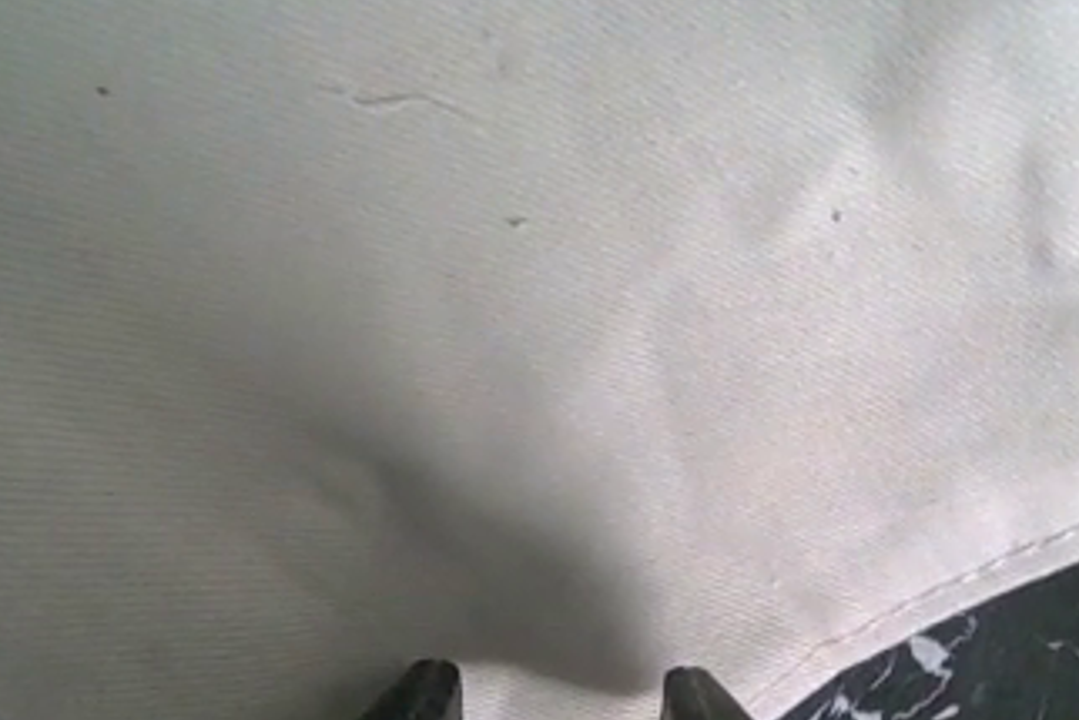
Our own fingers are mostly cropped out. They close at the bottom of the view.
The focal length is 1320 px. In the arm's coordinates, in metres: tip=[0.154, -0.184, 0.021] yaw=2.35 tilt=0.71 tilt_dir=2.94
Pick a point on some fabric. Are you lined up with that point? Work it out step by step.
Fabric: at (206, 216)
Spot straight below the gripper: (504, 646)
Error right in the picture: about -0.029 m
Error up in the picture: about 0.056 m
Picture right, in the arm's axes = (cos(yaw), sin(yaw)) = (cos(2.35), sin(2.35)) = (-0.703, 0.711)
Picture up, in the arm's axes = (-sin(yaw), cos(yaw)) = (-0.711, -0.703)
Move = error right * picture right + error up * picture up = -0.029 * (-0.703, 0.711) + 0.056 * (-0.711, -0.703) = (-0.019, -0.060) m
Target = tip + move = (0.154, -0.184) + (-0.019, -0.060) = (0.135, -0.244) m
Length of the move = sqrt((-0.019)^2 + (-0.060)^2) = 0.063 m
Lined up (within 0.02 m)? 0.063 >= 0.02, so no
